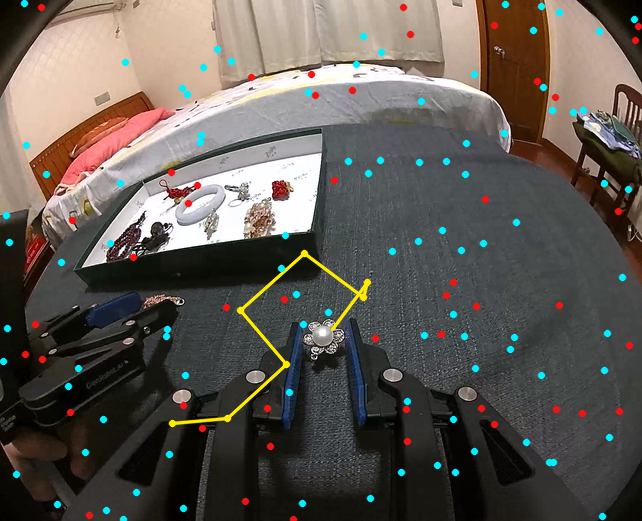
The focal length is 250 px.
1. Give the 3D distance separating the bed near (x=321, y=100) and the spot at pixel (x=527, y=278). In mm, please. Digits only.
485
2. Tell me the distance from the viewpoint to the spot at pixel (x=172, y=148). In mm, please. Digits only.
504
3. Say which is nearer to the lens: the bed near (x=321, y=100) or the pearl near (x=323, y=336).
pearl
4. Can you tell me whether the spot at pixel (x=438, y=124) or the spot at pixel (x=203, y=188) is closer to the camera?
spot at pixel (x=203, y=188)
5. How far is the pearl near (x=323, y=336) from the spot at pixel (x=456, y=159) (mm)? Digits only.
276
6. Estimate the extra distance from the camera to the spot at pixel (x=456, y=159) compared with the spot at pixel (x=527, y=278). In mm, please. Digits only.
121
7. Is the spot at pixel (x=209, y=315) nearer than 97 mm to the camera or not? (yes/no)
No
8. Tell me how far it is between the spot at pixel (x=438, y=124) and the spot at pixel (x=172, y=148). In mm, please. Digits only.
656
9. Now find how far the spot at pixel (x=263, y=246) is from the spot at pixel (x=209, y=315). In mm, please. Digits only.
66
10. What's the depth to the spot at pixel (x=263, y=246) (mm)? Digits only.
157
